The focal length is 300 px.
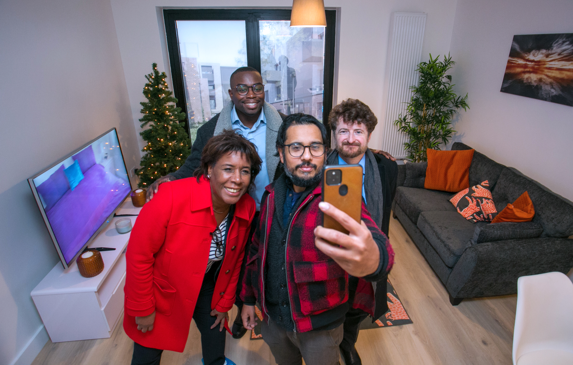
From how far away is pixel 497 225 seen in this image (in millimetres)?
2230

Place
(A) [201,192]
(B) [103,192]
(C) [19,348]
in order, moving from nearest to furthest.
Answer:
(A) [201,192] < (C) [19,348] < (B) [103,192]

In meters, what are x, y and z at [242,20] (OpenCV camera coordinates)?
(-0.55, -2.01, 3.73)

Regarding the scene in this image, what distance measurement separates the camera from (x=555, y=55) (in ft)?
8.34

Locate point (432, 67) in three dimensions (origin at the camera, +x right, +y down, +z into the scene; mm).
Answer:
(1692, -1332, 3473)

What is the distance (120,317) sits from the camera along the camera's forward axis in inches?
87.5

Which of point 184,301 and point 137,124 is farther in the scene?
point 137,124

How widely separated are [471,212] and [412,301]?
104cm

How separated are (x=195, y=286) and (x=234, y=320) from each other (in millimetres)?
1037

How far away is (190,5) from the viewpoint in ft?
11.4

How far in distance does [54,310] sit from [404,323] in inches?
92.8

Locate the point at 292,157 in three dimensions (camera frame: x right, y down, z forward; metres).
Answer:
(0.02, -0.10, 1.15)

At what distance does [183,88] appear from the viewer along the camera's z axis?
3945 mm

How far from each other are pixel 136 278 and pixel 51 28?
2193 millimetres

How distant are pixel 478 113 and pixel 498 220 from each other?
1630 mm

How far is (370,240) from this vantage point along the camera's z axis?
0.70 m

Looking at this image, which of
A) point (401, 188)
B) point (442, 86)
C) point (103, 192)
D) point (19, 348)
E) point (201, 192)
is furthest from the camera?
point (442, 86)

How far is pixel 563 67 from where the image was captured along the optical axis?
8.09 ft

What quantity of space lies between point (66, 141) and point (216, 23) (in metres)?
2.33

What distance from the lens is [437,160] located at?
3.27 m

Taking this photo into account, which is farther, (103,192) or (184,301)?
(103,192)

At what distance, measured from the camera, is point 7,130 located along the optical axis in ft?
5.79

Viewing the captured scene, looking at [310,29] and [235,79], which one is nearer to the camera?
[235,79]
